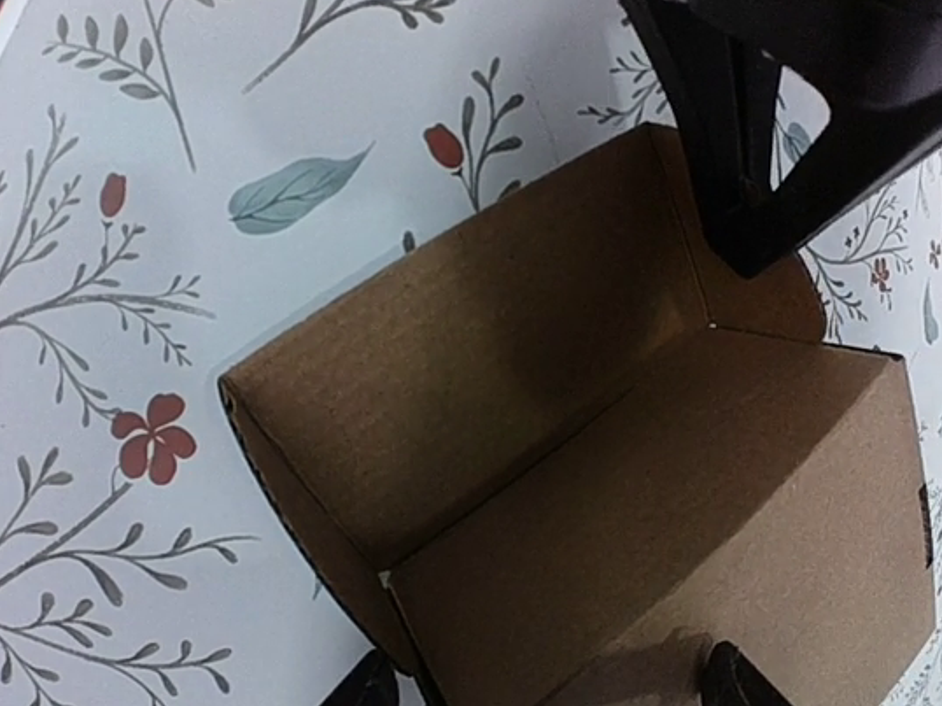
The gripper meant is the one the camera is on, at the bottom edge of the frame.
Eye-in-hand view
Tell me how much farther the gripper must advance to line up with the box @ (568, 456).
around 48 mm
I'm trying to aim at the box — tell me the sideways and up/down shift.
right 5 mm / up 15 mm
